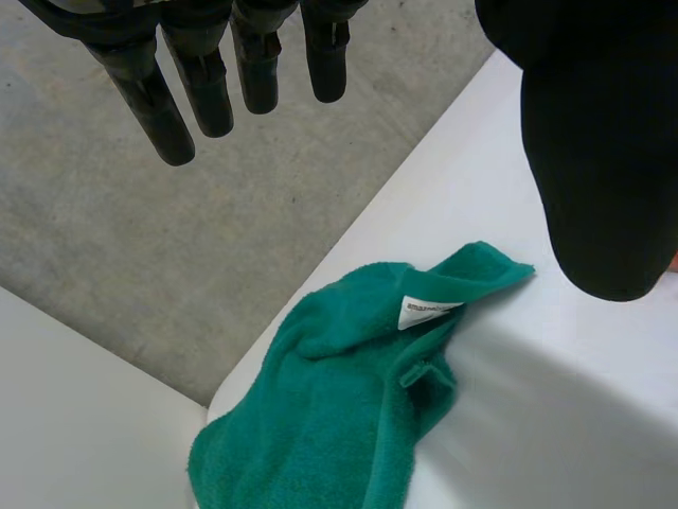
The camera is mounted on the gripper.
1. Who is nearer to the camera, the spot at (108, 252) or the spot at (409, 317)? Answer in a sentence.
The spot at (108, 252) and the spot at (409, 317) differ in depth, and the closer of them is the spot at (409, 317).
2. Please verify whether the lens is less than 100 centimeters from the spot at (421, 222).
Yes.
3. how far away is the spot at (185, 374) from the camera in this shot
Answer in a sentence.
The spot at (185, 374) appears at a camera distance of 67.7 centimeters.
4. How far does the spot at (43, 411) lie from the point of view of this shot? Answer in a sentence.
Along the camera's viewing axis, the spot at (43, 411) is 45.3 centimeters out.
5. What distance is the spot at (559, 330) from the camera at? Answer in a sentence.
The depth of the spot at (559, 330) is 24.6 centimeters.
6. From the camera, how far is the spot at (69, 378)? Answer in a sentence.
The distance between the lens and the spot at (69, 378) is 52.1 centimeters.
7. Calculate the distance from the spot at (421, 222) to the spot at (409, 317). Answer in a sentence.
Between the spot at (421, 222) and the spot at (409, 317), the distance is 20.9 centimeters.
